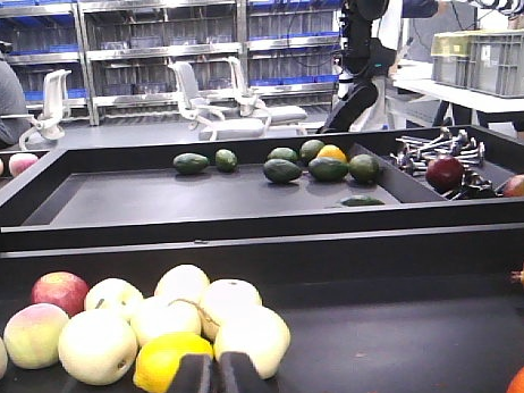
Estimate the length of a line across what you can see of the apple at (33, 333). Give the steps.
True size ≈ 7.9 cm
Edges: (25, 368), (41, 303)
Apparent size = √((41 - 25)² + (368 - 303)²) = 67 px
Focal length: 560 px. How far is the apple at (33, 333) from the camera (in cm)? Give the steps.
Distance = focal length × true size / apparent size = 560 × 7.9 / 67 = 66.0 cm
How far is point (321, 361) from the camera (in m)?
0.649
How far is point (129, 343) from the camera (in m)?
0.626
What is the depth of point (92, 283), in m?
0.853
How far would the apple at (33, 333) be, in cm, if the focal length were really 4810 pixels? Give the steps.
Distance = focal length × true size / apparent size = 4810 × 7.9 / 67 = 567.1 cm
